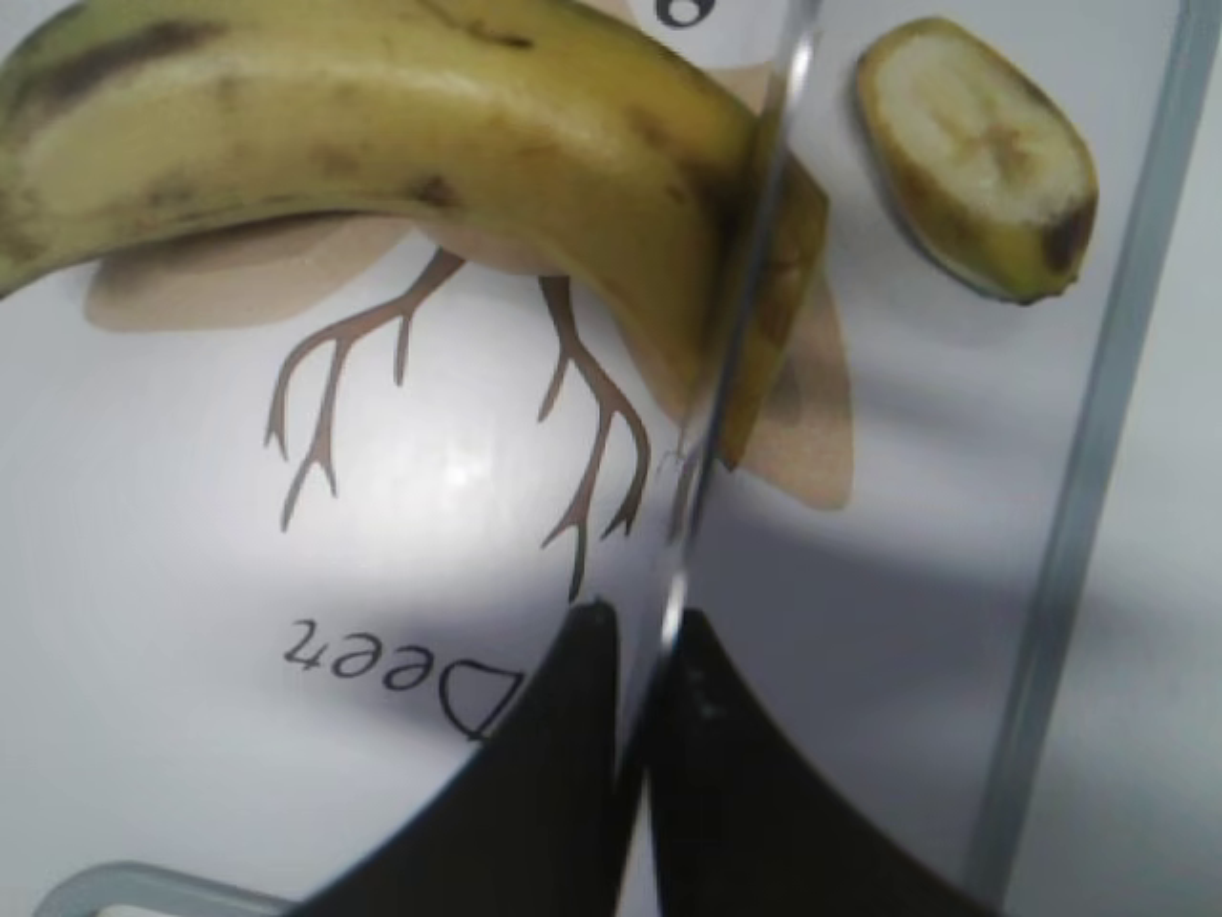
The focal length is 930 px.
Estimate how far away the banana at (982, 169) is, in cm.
15.0
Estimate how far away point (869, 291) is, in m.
0.170
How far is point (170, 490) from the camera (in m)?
0.170
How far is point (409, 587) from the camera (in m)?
0.171
